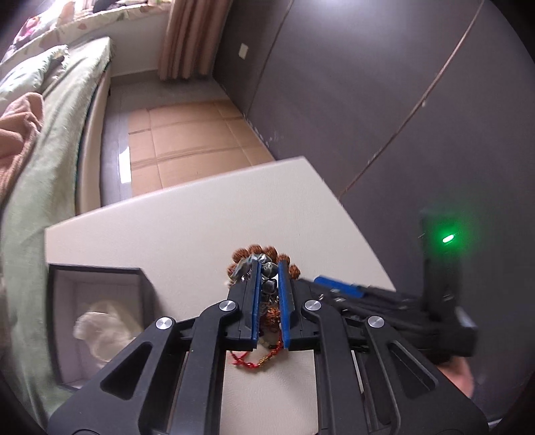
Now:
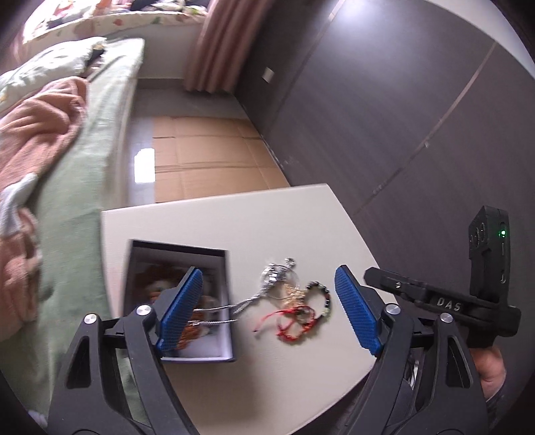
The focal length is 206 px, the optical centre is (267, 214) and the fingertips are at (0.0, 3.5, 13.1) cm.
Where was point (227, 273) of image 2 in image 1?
[147, 290]
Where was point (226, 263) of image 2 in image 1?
[144, 280]
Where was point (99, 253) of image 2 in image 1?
[43, 275]
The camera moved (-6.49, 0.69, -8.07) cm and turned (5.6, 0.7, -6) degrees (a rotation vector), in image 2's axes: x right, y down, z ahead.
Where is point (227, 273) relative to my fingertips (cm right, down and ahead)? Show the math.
In image 1: (147, 290)
Lens distortion: too large to triangulate
Depth by eye ≈ 19.7 cm
Right of the camera ≈ -4.1 cm
Down from the camera ≈ 5.9 cm
Offset = (right, down, depth) - fingertips = (-4.1, 5.9, 19.7) - (0.0, 3.5, 13.1) = (-4.1, 2.4, 6.6) cm
Between the fingers? no
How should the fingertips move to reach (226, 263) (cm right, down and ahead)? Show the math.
In image 1: (144, 280)
Lens distortion: too large to triangulate
Depth by eye ≈ 20.2 cm
Right of the camera ≈ -4.2 cm
Down from the camera ≈ 5.0 cm
Offset = (right, down, depth) - fingertips = (-4.2, 5.0, 20.2) - (0.0, 3.5, 13.1) = (-4.2, 1.5, 7.1) cm
Between the fingers? no
